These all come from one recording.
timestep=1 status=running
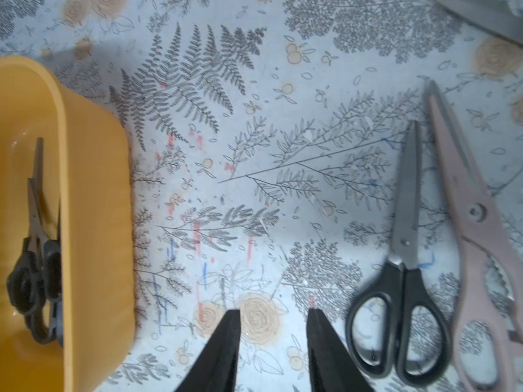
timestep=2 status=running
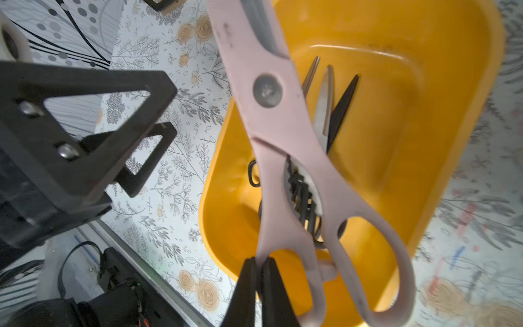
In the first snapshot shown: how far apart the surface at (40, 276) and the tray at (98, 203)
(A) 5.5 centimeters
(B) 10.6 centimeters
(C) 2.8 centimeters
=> (B)
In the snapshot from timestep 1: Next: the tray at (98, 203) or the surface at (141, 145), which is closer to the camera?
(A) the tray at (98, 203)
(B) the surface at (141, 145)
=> (A)
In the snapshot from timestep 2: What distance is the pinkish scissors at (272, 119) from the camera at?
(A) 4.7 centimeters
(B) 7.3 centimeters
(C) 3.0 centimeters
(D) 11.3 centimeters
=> (B)
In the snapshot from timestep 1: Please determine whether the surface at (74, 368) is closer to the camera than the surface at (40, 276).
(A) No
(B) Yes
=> (B)
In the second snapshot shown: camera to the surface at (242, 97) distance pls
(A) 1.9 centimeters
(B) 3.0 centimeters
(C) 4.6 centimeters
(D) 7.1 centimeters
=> (D)
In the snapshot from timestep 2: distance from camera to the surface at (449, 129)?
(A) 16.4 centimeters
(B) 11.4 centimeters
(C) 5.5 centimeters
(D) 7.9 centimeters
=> (B)
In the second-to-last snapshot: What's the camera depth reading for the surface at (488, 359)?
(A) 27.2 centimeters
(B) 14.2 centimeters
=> (B)
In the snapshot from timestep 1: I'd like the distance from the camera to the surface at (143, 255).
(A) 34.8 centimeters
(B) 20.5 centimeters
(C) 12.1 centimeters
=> (B)
